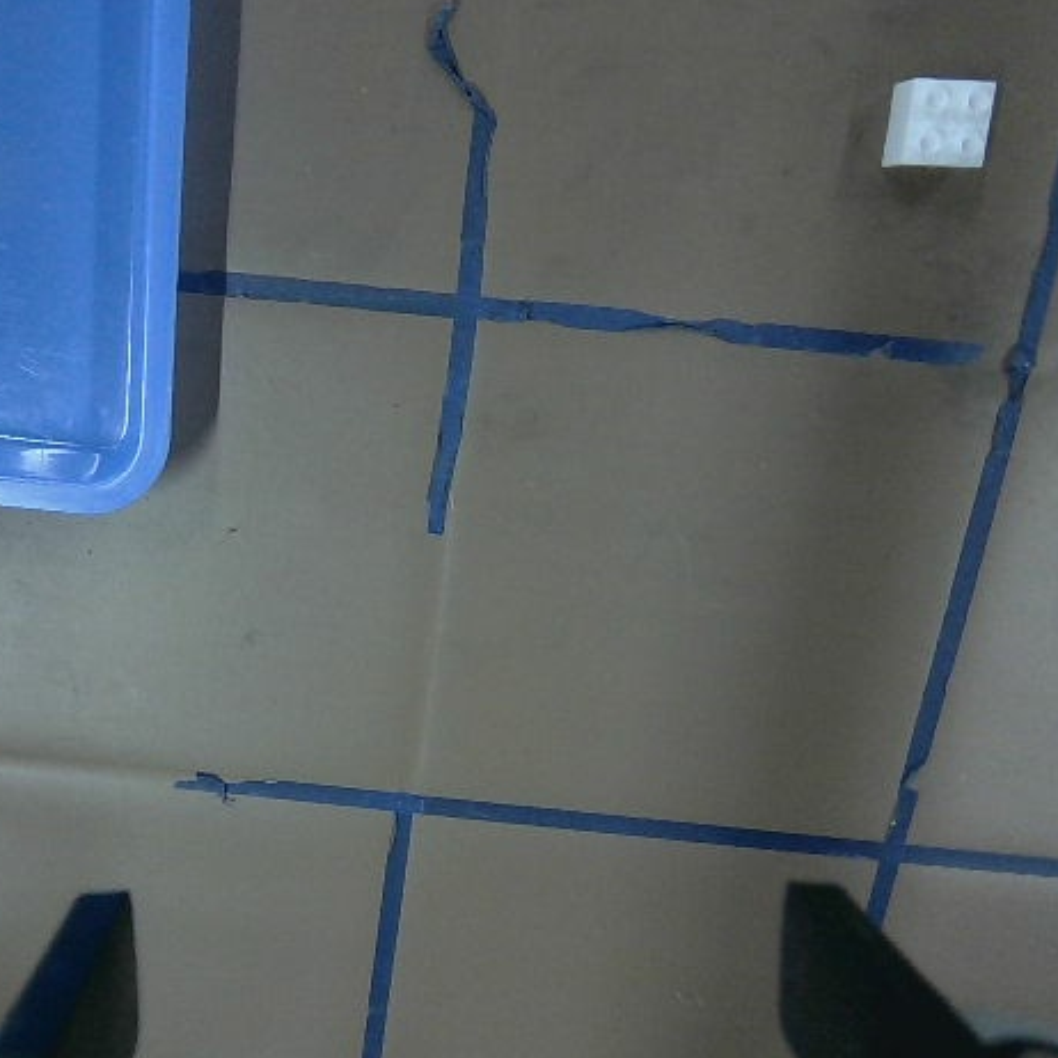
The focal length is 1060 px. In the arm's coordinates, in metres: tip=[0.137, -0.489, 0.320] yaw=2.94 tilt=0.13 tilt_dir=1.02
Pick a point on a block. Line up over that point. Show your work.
Block: pixel (942, 115)
Spot straight below the gripper: (433, 502)
Offset right in the picture ≈ 0.198 m
Offset up in the picture ≈ 0.157 m
Picture right, in the arm's axes = (cos(yaw), sin(yaw)) = (cos(2.94), sin(2.94)) = (-0.980, 0.200)
Picture up, in the arm's axes = (-sin(yaw), cos(yaw)) = (-0.200, -0.980)
Move = offset right × picture right + offset up × picture up = 0.198 × (-0.980, 0.200) + 0.157 × (-0.200, -0.980) = (-0.225, -0.114) m
Target = tip + move = (0.137, -0.489) + (-0.225, -0.114) = (-0.088, -0.603) m
Length of the move = √((-0.225)² + (-0.114)²) = 0.252 m
Already lined up (within 0.02 m)? 0.252 ≥ 0.02, so no
